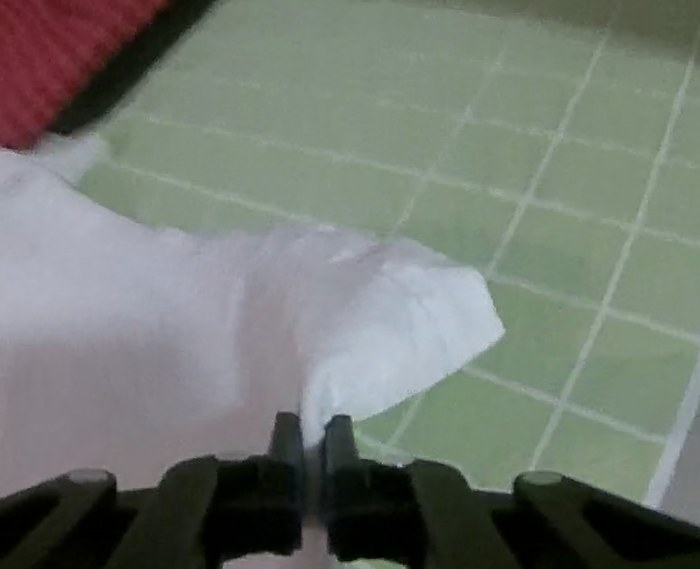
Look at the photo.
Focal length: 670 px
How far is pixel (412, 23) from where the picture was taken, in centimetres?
35.6
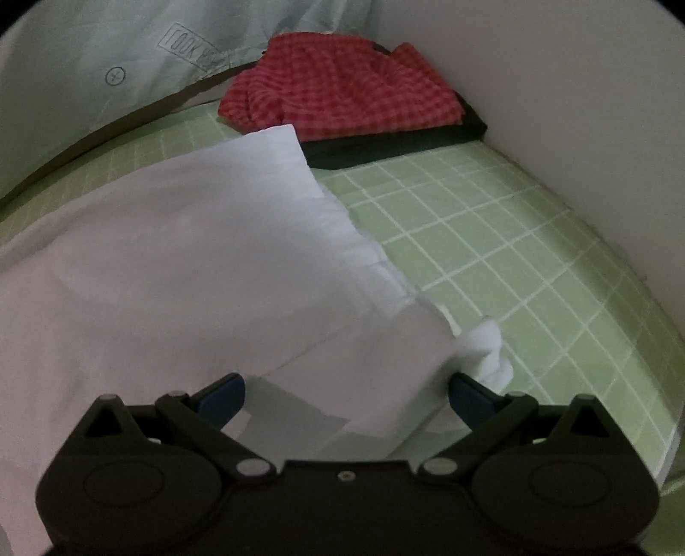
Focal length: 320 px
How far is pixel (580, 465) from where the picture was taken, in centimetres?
4.6
